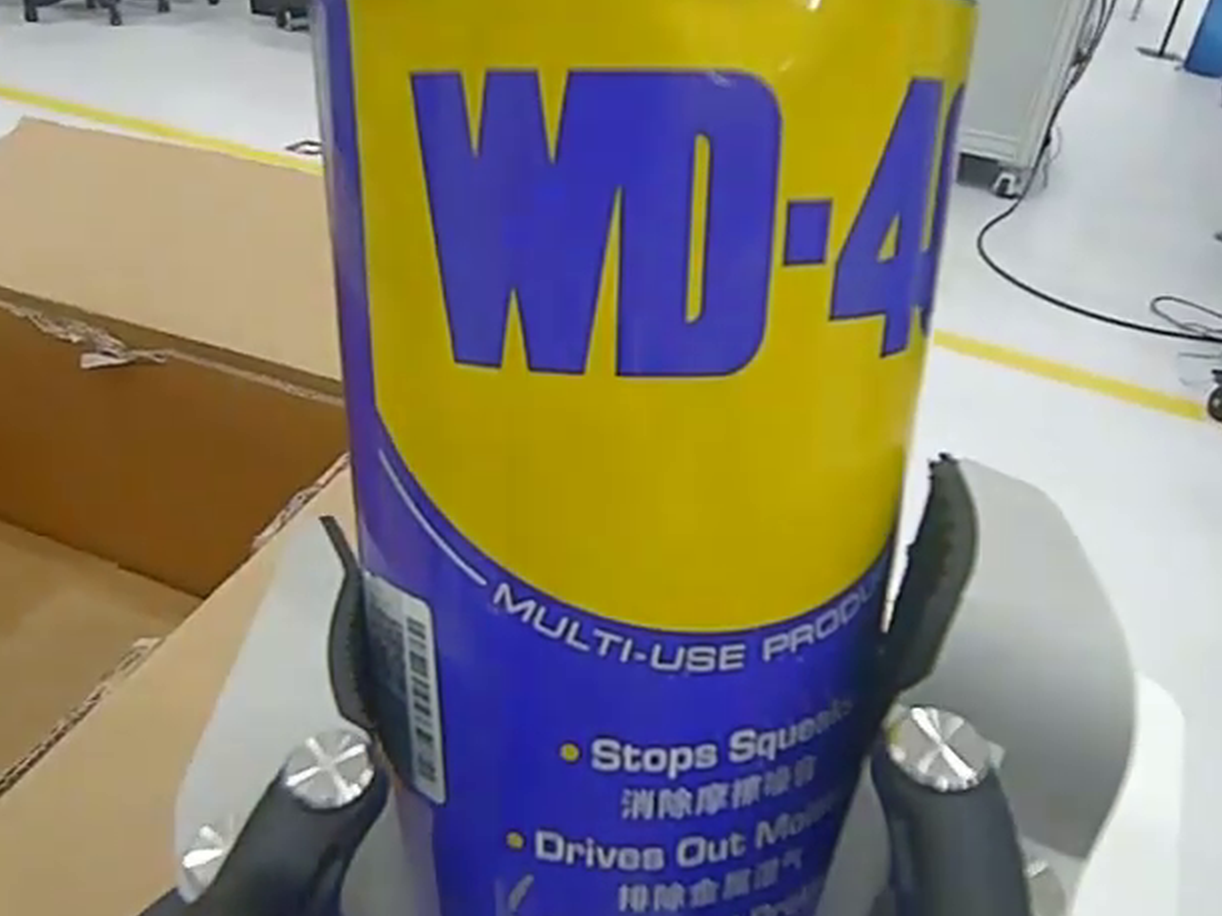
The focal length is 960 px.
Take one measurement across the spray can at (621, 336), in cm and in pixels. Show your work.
Actual size ≈ 5.5 cm
Endpoints: (343, 336), (925, 336)
Size in the image = 925 − 343 = 582 px
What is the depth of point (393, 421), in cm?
8.8
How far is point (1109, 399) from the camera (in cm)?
207.8
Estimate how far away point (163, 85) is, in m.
3.171
